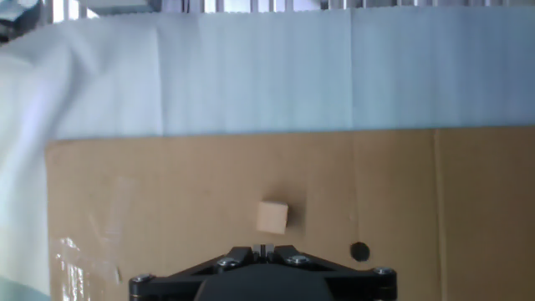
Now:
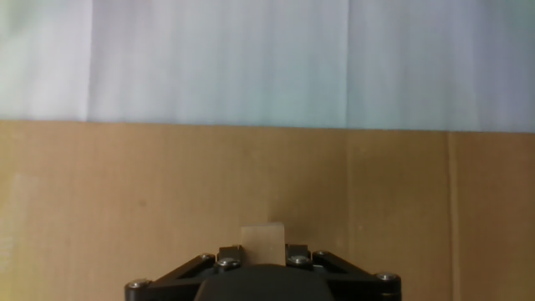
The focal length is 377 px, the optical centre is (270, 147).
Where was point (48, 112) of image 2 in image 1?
[134, 130]
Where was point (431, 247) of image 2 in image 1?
[420, 217]
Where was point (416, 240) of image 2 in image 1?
[408, 212]
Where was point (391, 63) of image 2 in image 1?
[388, 76]
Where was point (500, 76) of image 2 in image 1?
[478, 81]
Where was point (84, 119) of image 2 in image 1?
[160, 133]
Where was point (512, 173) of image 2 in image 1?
[486, 159]
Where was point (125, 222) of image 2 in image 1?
[195, 207]
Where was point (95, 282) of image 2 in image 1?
[178, 248]
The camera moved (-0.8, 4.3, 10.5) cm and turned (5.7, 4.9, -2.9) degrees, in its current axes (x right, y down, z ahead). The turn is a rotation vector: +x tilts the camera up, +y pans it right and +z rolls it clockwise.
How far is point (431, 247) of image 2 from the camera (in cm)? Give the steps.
Same point in image 1: (420, 217)
Lens distortion: small
With the camera's turn undone = (420, 217) rotated by (-5.7, -4.9, 2.9) degrees = (382, 261)
Parallax in x = 382 - 431 = -49 px
Pixels from centre = 382 - 270 = 112 px
Depth = (focal length * move right - pixels from centre * move ahead) / parallax = (377 * (-0.8) - 112 * 10.5) / (-49) = (-301.6 - 1176) / (-49) = -1477.6 / (-49) = 30.2 cm
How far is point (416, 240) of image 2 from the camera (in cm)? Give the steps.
Same point in image 1: (408, 212)
Lens distortion: small
With the camera's turn undone = (408, 212) rotated by (-5.7, -4.9, 2.9) degrees = (371, 255)
Parallax in x = 371 - 416 = -45 px
Pixels from centre = 371 - 270 = 101 px
Depth = (focal length * move right - pixels from centre * move ahead) / parallax = (377 * (-0.8) - 101 * 10.5) / (-45) = (-301.6 - 1060.5) / (-45) = -1362.1 / (-45) = 30.3 cm
